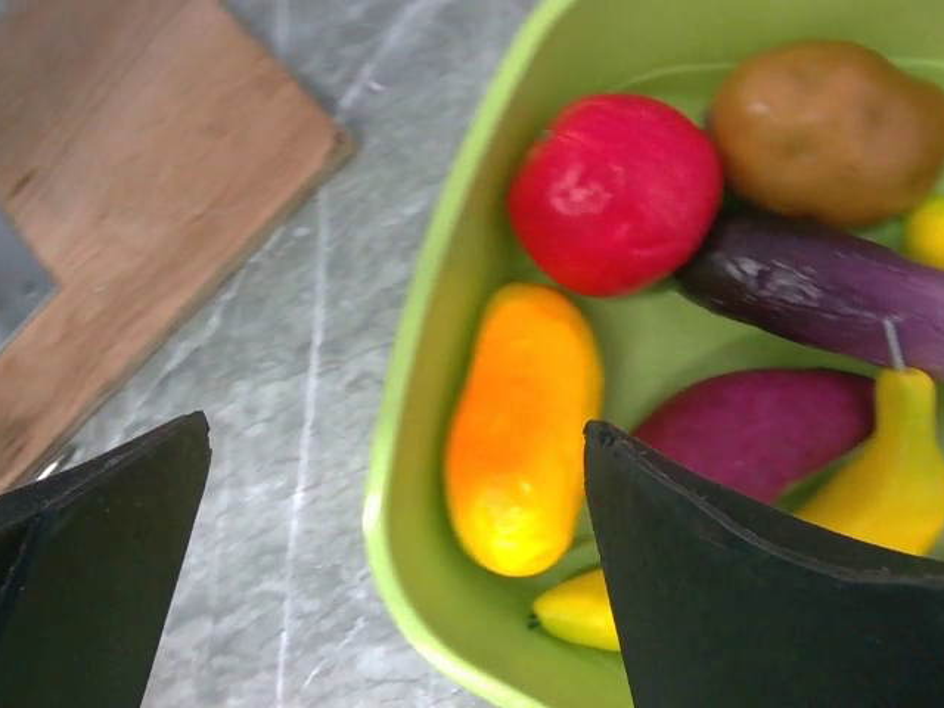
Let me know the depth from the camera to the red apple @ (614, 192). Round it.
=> Roughly 23 cm.
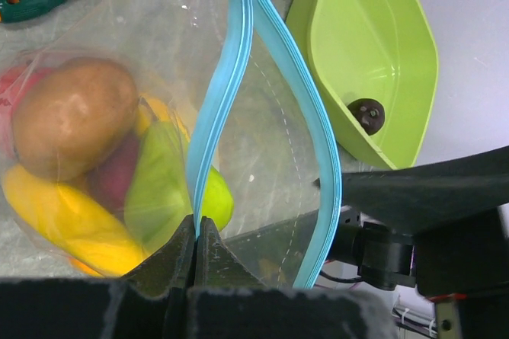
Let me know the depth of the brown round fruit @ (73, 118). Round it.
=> Roughly 18 cm.
